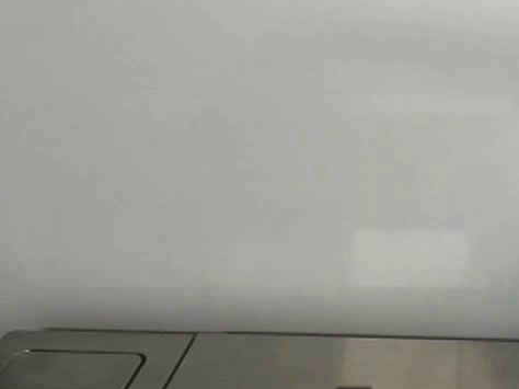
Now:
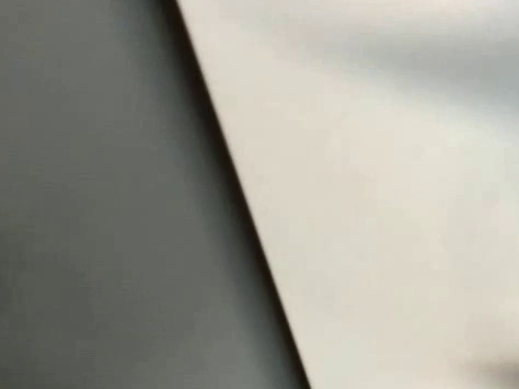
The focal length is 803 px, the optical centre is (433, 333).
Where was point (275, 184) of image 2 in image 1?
out of view
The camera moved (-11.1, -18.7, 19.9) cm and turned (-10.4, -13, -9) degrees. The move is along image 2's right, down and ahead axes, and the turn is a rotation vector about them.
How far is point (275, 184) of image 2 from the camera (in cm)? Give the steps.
In image 1: out of view, so can't triangulate
Estimated depth ~ 16.1 cm
